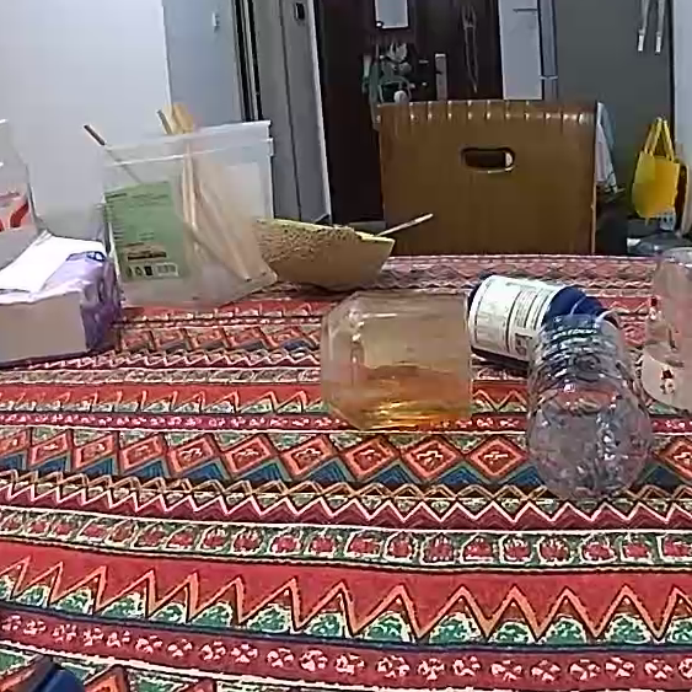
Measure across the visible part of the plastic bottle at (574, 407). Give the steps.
Physical span ≈ 5.6 cm
Opposite edges: (529, 407), (644, 407)
Span in pixels = 644 − 529 = 115 px
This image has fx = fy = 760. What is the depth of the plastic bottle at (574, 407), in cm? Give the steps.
Distance = focal length × physical span ÷ span in pixels = 760 × 5.6 ÷ 115 = 37.0 cm
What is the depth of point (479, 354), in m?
0.530
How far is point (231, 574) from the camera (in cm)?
33.1
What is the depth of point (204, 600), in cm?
31.4
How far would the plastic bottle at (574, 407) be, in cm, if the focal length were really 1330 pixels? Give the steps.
Distance = focal length × physical span ÷ span in pixels = 1330 × 5.6 ÷ 115 = 64.8 cm
